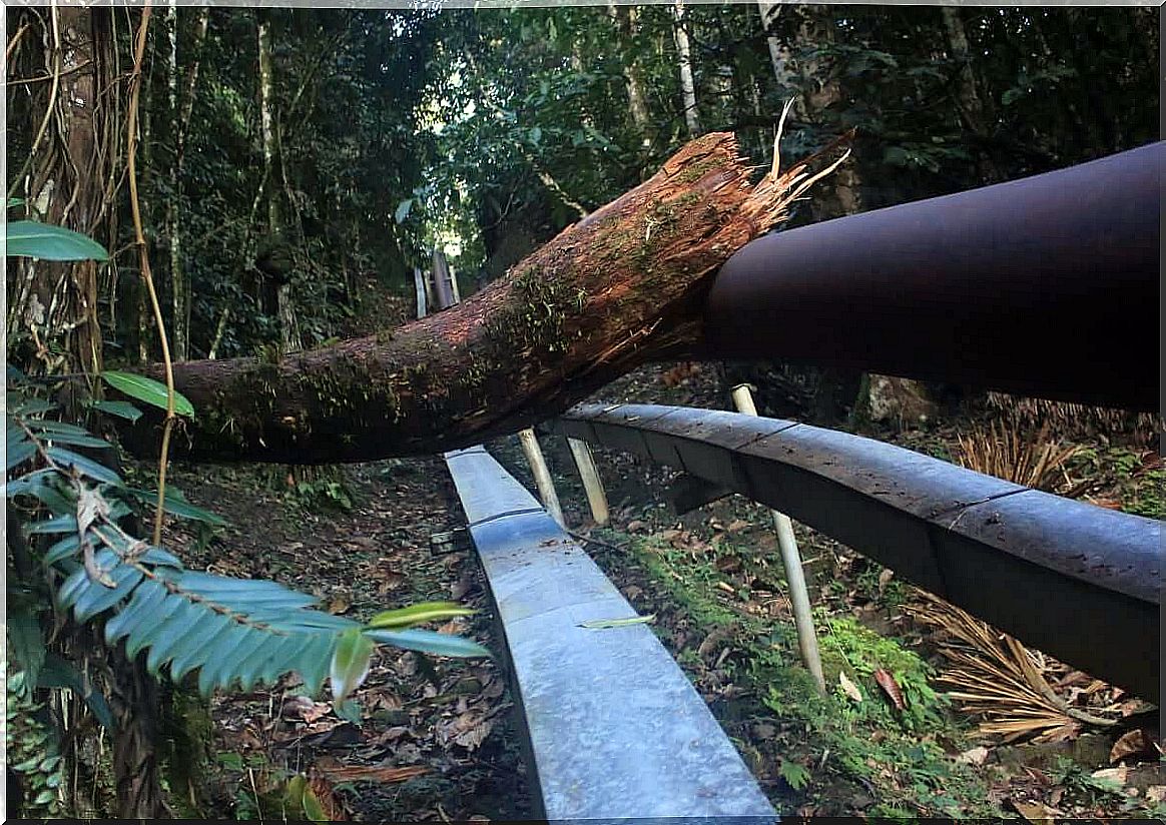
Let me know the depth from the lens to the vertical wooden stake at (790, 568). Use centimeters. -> 291
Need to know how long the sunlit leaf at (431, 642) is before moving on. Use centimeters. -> 13
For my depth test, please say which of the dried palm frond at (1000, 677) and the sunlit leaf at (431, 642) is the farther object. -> dried palm frond
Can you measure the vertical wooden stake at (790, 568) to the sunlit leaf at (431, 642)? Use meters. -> 2.08
